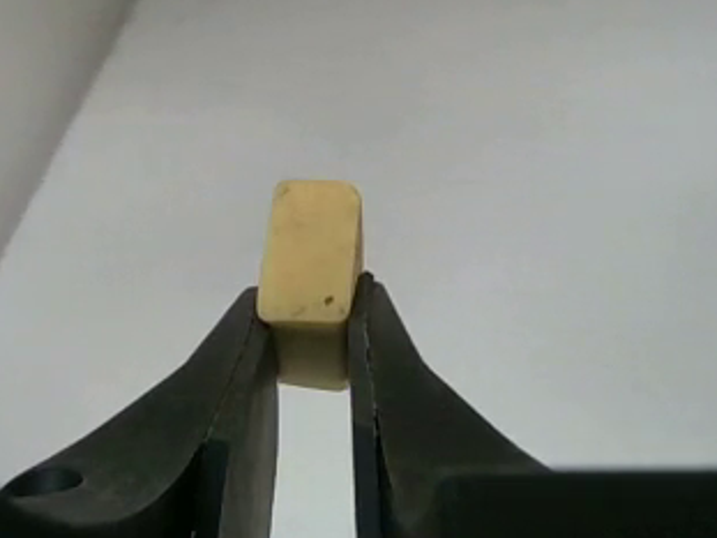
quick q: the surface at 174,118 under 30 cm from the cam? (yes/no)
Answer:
No.
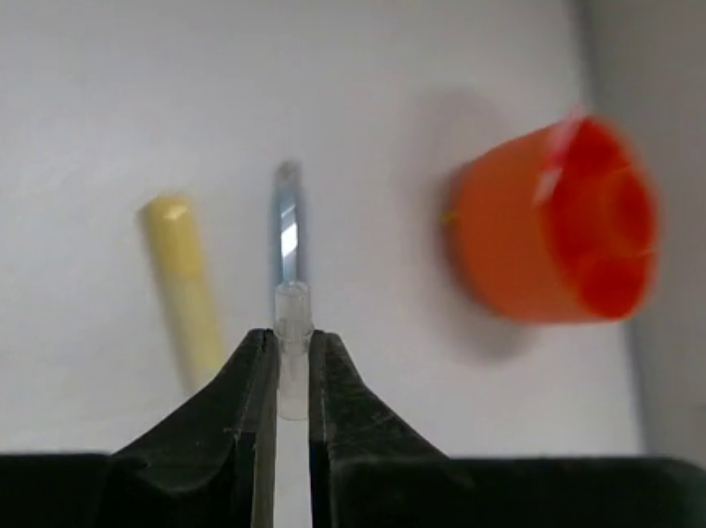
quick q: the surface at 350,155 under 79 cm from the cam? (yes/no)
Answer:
Yes.
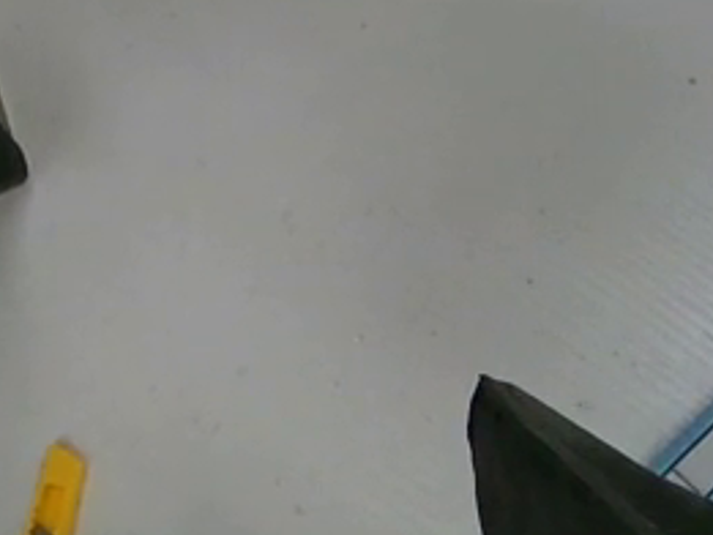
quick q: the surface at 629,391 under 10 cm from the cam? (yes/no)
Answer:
No.
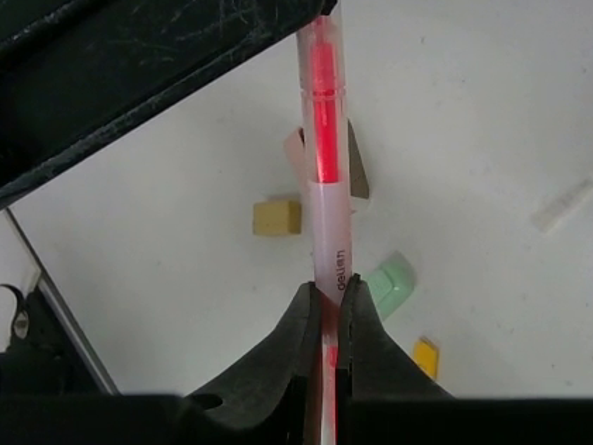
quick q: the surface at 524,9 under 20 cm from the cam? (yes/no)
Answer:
No.
